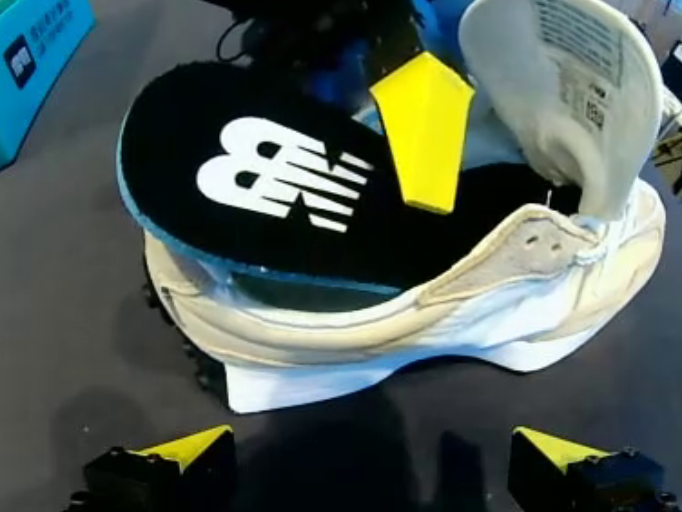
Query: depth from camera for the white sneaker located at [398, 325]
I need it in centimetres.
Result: about 11.2 cm
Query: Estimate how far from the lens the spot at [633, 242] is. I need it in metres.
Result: about 0.156 m
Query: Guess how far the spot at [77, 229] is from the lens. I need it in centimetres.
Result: about 23.6 cm
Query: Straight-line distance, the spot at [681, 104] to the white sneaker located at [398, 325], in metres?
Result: about 2.429 m
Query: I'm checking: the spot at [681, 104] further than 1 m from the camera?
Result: yep
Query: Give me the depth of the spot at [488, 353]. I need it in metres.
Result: about 0.175 m
